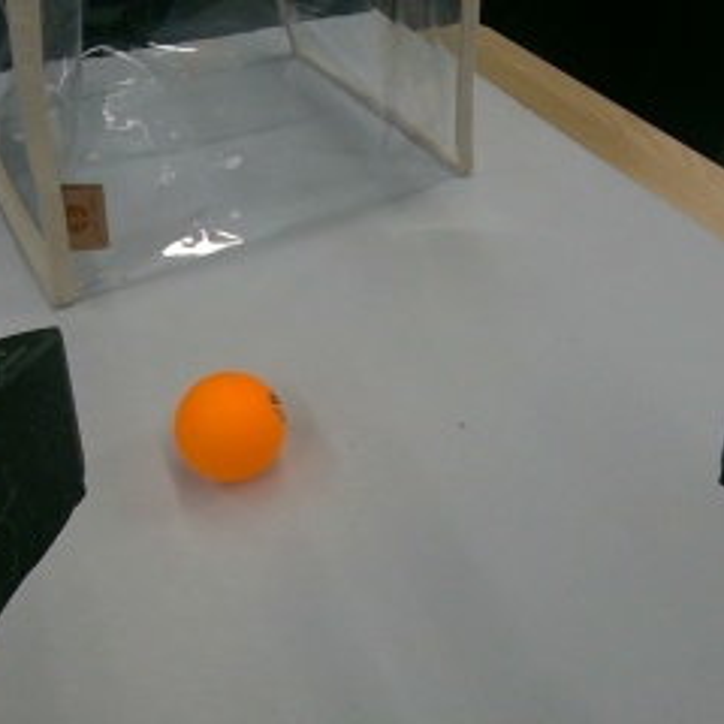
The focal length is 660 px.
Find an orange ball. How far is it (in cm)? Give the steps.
Location: (230, 417)
Opposite edges: (205, 379), (254, 476)
Span in the image = √((254 - 205)² + (476 - 379)²) = 109 px
True span ≈ 3.8 cm
Distance from the camera = focal length · true span / span in the image = 660 · 3.8 / 109 = 23.0 cm
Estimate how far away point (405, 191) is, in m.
0.389
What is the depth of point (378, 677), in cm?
20.0
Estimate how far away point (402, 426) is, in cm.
26.8
